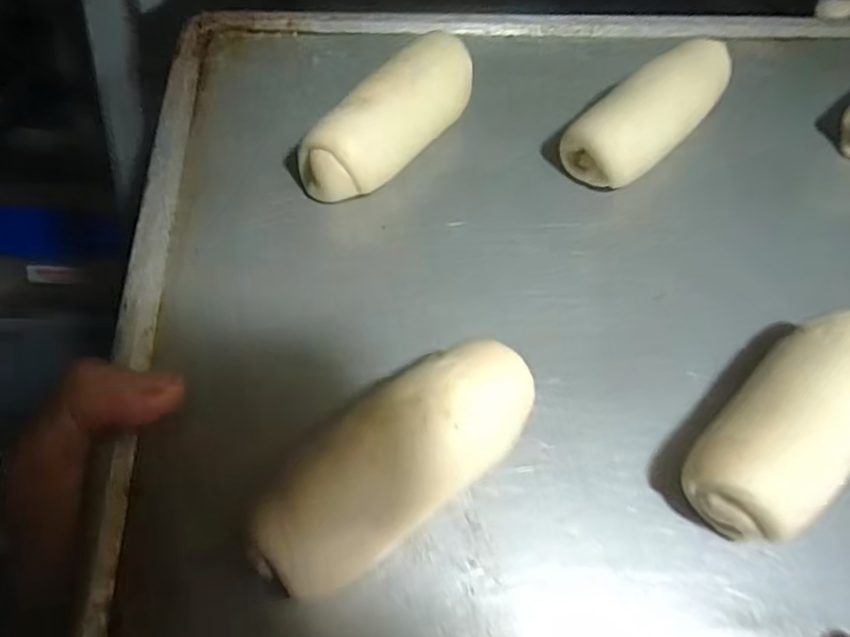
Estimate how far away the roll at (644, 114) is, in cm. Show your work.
Edges: (571, 177), (728, 50)
True size: about 9.1 cm
Apparent size = sqrt((728 - 571)^2 + (177 - 50)^2) = 202 px
Focal length: about 600 px
Distance = focal length * true size / apparent size = 600 * 9.1 / 202 = 27.0 cm
